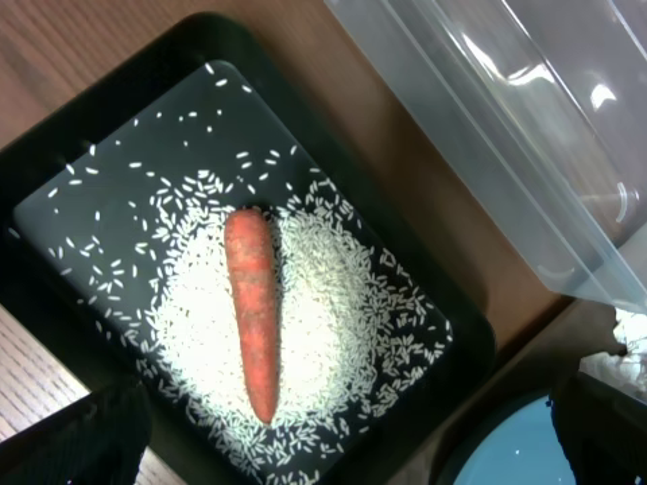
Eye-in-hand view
Measured sideways from the fingers, the position of the carrot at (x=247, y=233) is 0.058 m to the left.
The camera is separated from the carrot by 0.253 m.
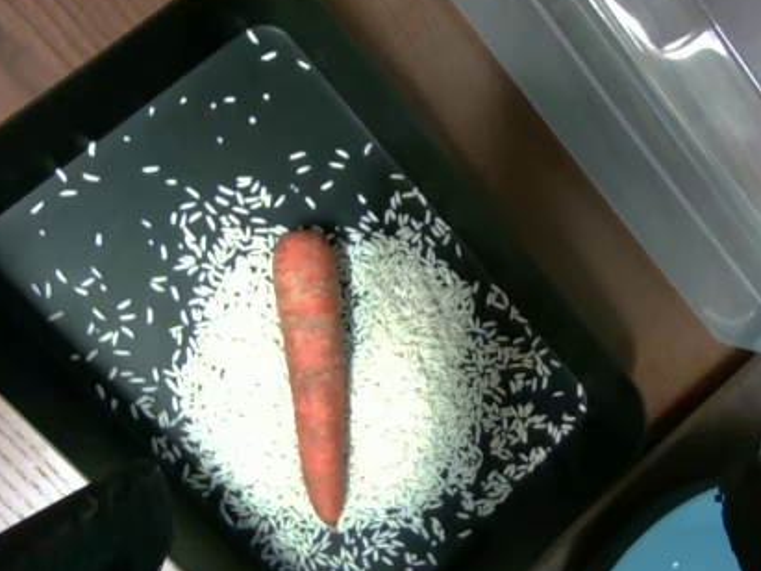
Measured sideways from the fingers, the position of the carrot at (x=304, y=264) is 0.058 m to the left.
The camera is separated from the carrot by 0.253 m.
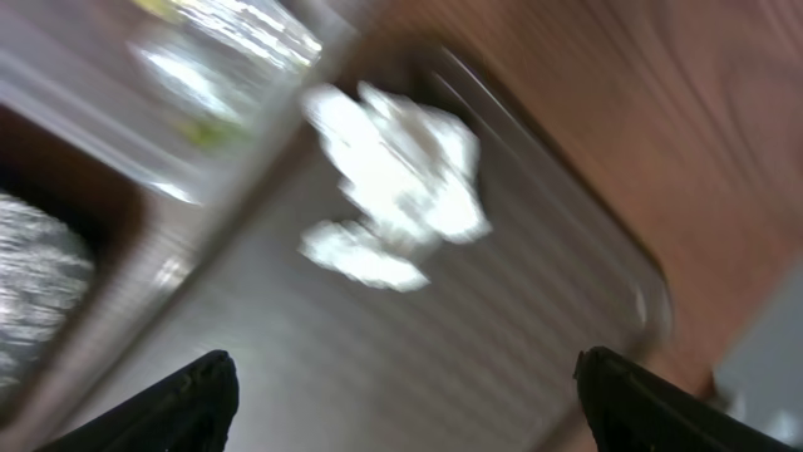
Measured sideways from the fingers, the position of the white tissue at (x=399, y=146) is 0.002 m to the left.
The camera is separated from the white tissue at (x=399, y=146) by 0.227 m.
